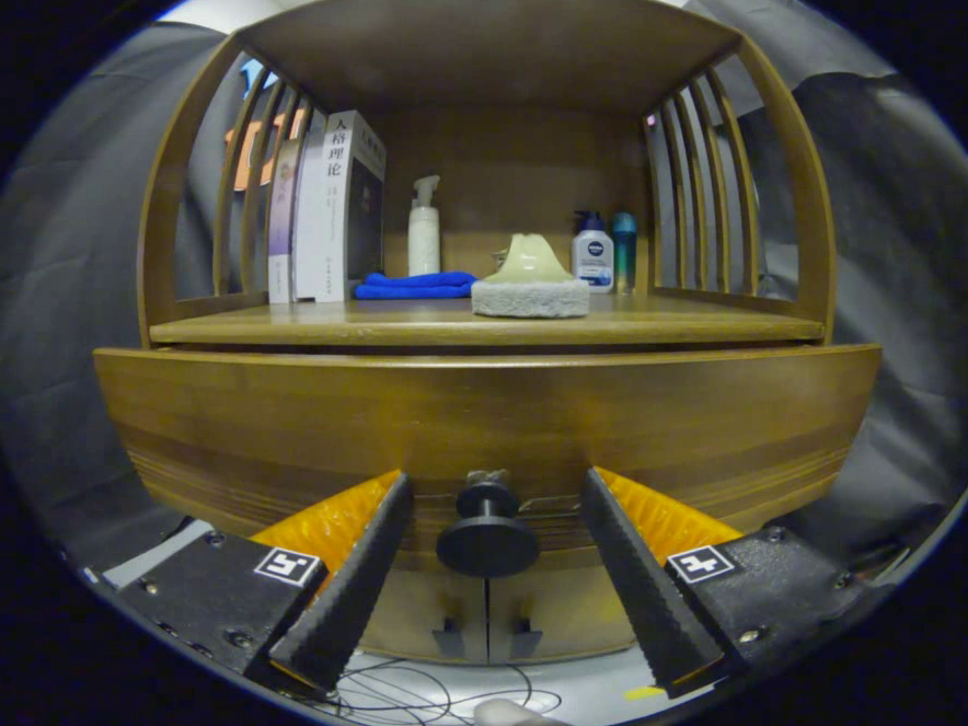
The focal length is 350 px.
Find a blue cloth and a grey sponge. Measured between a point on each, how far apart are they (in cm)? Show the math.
Blue cloth: pixel (433, 286), depth: about 37.8 cm
Grey sponge: pixel (502, 299), depth: about 19.4 cm
Offset in the image plane: about 8.5 cm
Depth offset = 37.8 - 19.4 = 18.4 cm
Straight-line distance = sqrt(offset in the image plane^2 + depth offset^2) = sqrt(8.5^2 + 18.4^2) = 20.3 cm
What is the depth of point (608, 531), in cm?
10.5
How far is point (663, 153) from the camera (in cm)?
41.7
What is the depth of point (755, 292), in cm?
27.9
